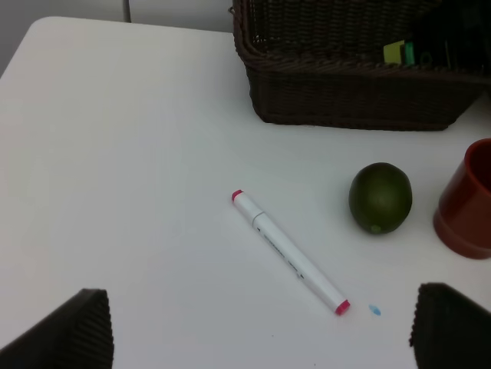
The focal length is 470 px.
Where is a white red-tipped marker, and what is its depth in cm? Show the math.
Position in the image: (290, 252)
Opposite edges: (233, 193), (345, 312)
Apparent span = sqrt((345 - 233)**2 + (312 - 193)**2) = 163 px
Real span ~ 16.0 cm
Depth = focal length * real span / apparent span = 470 * 16.0 / 163 = 46.1 cm
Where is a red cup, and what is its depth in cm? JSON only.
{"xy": [467, 204], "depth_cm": 41.4}
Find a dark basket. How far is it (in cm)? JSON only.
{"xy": [346, 100], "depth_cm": 51.7}
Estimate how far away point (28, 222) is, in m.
0.442
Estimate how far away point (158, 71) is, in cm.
60.5
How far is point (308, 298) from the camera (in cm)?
42.8
